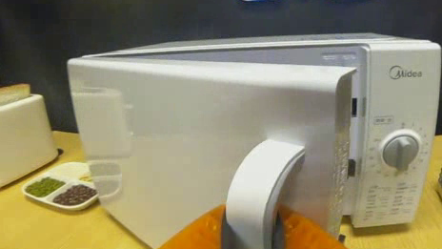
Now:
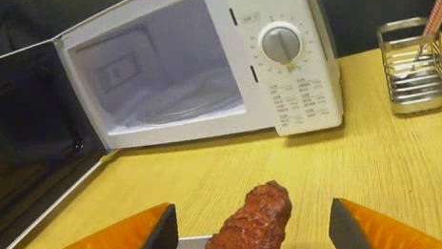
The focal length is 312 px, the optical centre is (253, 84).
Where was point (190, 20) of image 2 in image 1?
hidden
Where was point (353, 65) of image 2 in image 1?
hidden
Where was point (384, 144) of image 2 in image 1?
out of view
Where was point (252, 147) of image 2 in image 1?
hidden
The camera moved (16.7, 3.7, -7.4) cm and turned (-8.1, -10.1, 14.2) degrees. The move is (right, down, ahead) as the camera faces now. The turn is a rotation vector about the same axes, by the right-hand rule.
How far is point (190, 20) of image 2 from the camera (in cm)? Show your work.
In image 1: hidden, so can't triangulate
Depth ~ 37.1 cm
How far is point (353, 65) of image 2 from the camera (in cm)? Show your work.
In image 1: hidden, so can't triangulate
Depth ~ 58.6 cm
